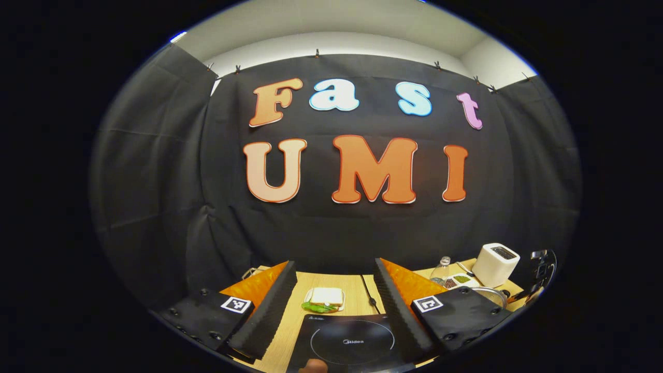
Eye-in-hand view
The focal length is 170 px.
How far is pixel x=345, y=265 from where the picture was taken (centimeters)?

about 68.9 cm

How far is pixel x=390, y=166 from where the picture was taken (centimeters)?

about 62.0 cm

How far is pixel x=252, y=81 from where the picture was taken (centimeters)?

about 77.4 cm

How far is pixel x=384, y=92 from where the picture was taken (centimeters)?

about 64.3 cm

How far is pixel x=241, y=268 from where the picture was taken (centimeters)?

about 70.9 cm

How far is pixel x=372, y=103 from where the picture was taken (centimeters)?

about 64.6 cm

